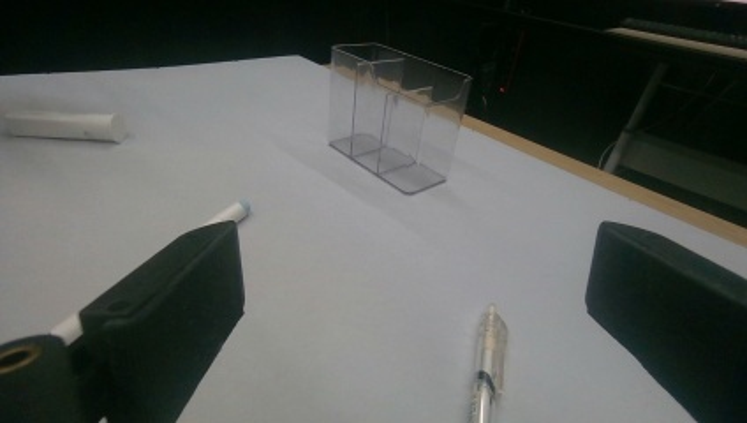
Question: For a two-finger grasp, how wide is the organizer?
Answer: approximately 5.1 inches

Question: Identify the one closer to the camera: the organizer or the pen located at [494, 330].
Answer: the pen

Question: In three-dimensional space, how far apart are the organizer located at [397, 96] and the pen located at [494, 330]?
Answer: approximately 7.8 inches

